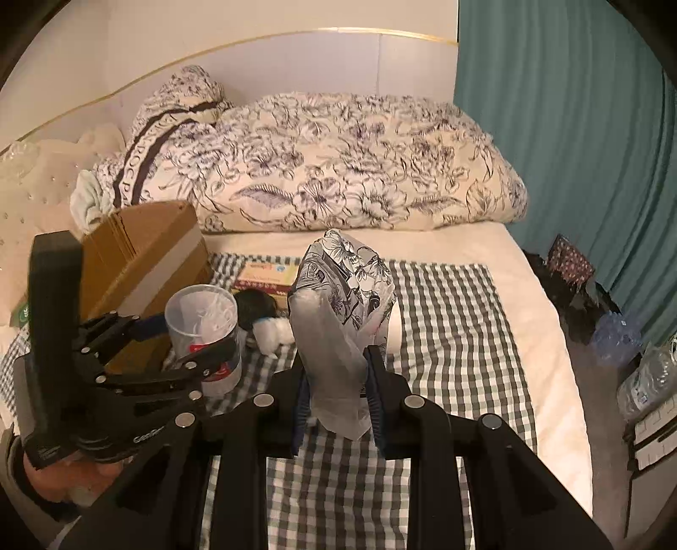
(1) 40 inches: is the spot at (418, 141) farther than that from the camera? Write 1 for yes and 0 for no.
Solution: 0
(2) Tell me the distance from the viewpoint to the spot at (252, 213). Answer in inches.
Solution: 19.7 inches
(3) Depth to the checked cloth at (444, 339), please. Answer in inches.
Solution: 13.0 inches
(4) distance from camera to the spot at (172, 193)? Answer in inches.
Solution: 18.6 inches
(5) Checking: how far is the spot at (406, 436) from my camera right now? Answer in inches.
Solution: 2.6 inches
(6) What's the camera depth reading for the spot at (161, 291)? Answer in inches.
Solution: 11.5 inches
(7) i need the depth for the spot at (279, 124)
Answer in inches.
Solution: 22.0 inches
